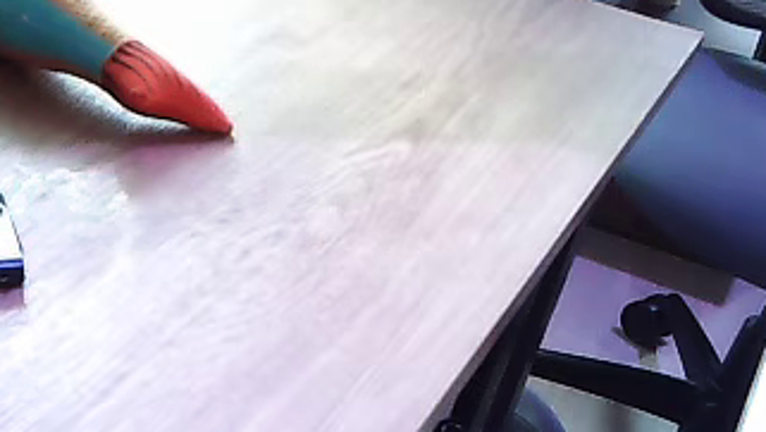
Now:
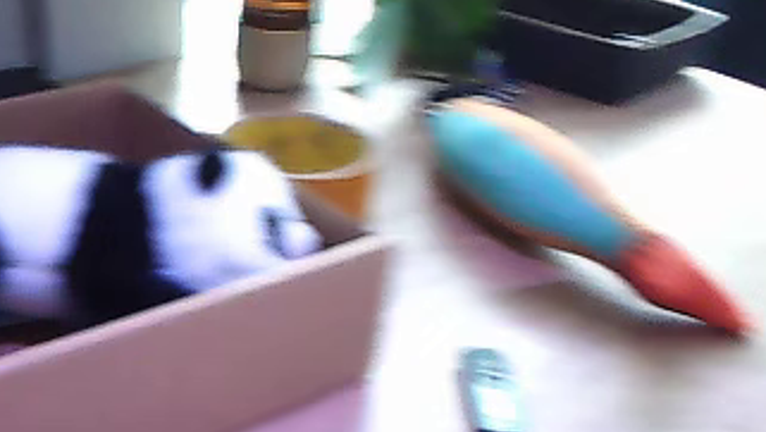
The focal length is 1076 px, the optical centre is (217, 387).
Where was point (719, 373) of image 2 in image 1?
[206, 173]
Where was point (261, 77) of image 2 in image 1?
out of view
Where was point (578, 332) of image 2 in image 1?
[75, 152]
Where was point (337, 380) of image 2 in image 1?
out of view
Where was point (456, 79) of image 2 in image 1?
out of view
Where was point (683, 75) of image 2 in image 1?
out of view
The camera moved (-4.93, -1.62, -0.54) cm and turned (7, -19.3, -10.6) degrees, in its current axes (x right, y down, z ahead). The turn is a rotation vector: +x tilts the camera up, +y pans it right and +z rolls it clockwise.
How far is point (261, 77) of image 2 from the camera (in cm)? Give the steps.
In image 1: out of view, so can't triangulate
Estimated depth ~ 74.2 cm
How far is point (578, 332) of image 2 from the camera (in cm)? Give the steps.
In image 1: (75, 152)
Lens distortion: small
With the camera's turn undone = (75, 152) rotated by (-7, 19.3, 10.6) degrees = (473, 296)
Parallax in x = 473 - 578 = -105 px
Pixels from centre = 473 - 217 = 256 px
Depth = (focal length * move right - pixels from centre * move ahead) / parallax = (1076 * (-4.93) - 256 * (-0.54)) / (-105) = (-5304.68 - (-138.24)) / (-105) = -5166.44 / (-105) = 49.2 cm
